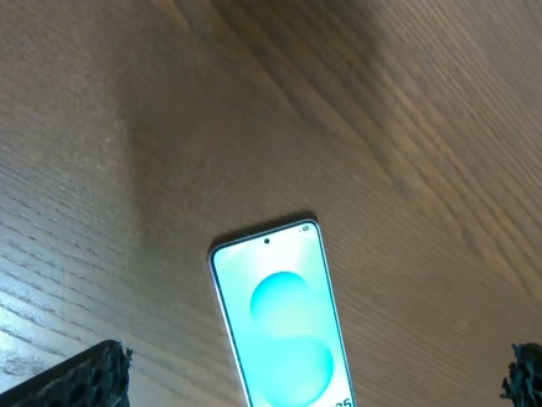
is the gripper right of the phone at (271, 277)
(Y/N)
Y.
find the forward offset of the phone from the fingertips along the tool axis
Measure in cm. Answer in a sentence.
Ignoring sideways offset, the phone is ahead of the fingertips along the tool axis by 13.3 cm.
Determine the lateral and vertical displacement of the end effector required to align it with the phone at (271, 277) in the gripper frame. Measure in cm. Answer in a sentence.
The sideways and vertical offset from the gripper's axis to the phone at (271, 277) is 2.7 cm left and 6.3 cm down.
